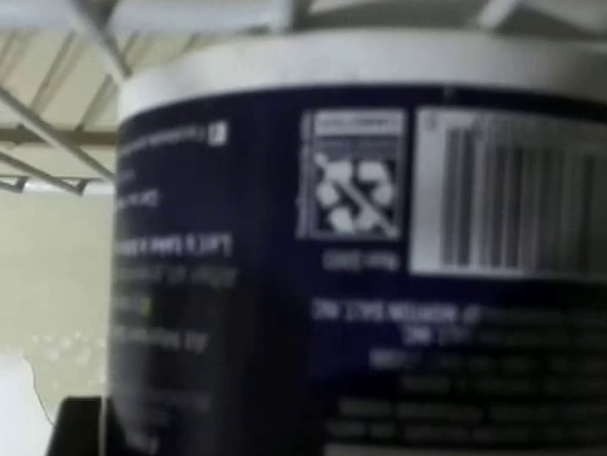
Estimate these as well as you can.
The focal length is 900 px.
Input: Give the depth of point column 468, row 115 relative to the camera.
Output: ~11.3 cm
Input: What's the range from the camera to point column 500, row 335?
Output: ~11.4 cm
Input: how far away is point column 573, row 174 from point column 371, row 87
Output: ~2.8 cm
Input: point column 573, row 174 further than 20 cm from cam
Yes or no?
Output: no
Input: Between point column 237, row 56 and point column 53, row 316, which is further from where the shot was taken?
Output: point column 53, row 316
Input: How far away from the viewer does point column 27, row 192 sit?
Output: ~37.7 cm
